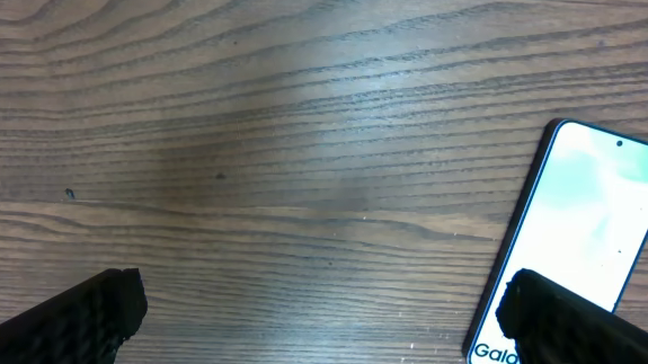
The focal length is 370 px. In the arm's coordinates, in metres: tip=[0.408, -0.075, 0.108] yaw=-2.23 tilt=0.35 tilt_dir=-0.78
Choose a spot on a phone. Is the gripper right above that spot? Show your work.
Phone: pixel (596, 183)
Where the gripper would land: (298, 198)
Offset right in the image ~ 0.167 m
Offset up in the image ~ 0.011 m
Image right, in the arm's axes = (cos(yaw), sin(yaw)) = (cos(-2.23), sin(-2.23)) = (-0.612, -0.790)
Image up, in the arm's axes = (-sin(yaw), cos(yaw)) = (0.790, -0.612)
Move = offset right * image right + offset up * image up = 0.167 * (-0.612, -0.790) + 0.011 * (0.790, -0.612) = (-0.094, -0.139) m
New position = tip + move = (0.408, -0.075) + (-0.094, -0.139) = (0.314, -0.214) m
Distance to move = sqrt((-0.094)**2 + (-0.139)**2) = 0.168 m
Lined up (within 0.02 m)? 0.168 >= 0.02, so no
